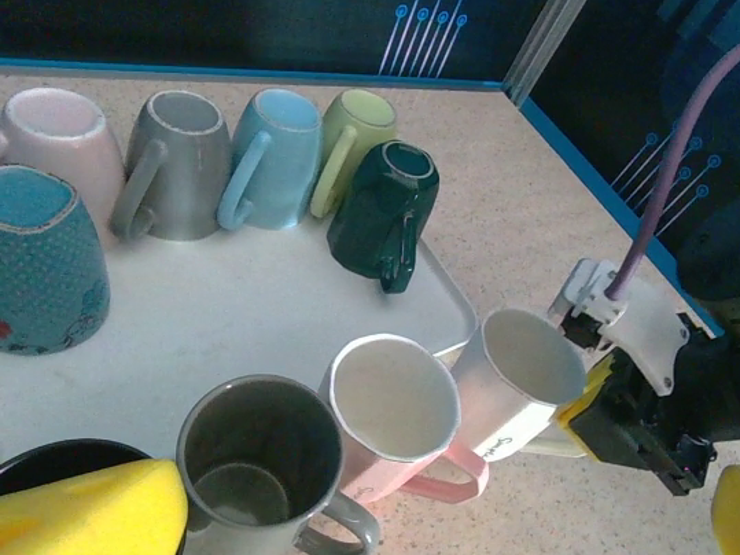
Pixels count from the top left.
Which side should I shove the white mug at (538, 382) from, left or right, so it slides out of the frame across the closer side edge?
left

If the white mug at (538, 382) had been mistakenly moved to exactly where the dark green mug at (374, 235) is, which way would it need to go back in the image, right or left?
right

